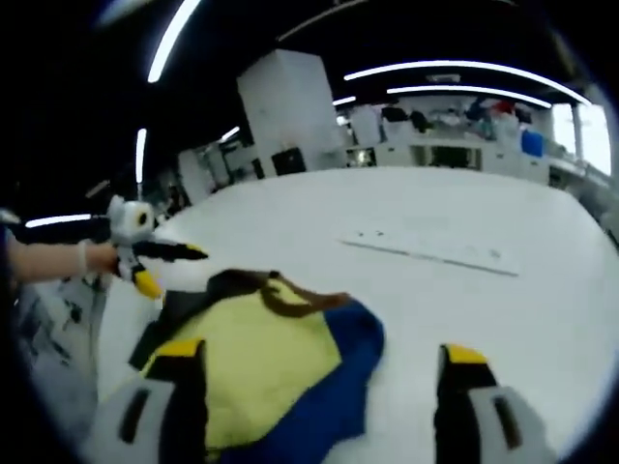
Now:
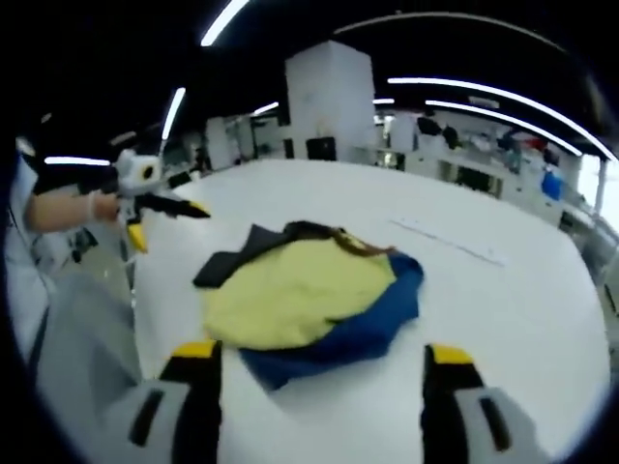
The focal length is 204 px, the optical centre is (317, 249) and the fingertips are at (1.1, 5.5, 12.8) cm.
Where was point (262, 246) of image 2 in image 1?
[181, 317]
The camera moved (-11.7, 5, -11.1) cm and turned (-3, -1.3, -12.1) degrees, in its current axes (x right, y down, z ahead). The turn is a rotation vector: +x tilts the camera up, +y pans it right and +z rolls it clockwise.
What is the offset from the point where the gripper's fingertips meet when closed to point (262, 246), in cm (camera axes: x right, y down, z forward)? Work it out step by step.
Same point in image 1: (181, 317)
Lens distortion: too large to triangulate
Depth by eye ≈ 35.5 cm
Right of the camera ≈ -9.9 cm
Down from the camera ≈ -0.4 cm
From the fingertips = (right, down, depth) - fingertips = (-9.9, -0.4, 35.5) - (1.1, 5.5, 12.8) = (-11.0, -5.9, 22.7) cm
Is that point where the fingertips would close? no
